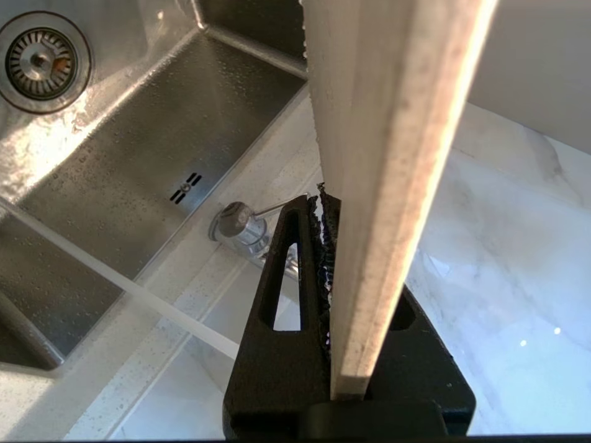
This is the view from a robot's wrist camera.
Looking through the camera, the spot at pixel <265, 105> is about 56.7 centimetres away.
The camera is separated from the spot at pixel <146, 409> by 48.7 centimetres.
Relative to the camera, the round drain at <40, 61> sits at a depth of 45.2 centimetres.
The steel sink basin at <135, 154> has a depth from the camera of 53.4 centimetres.
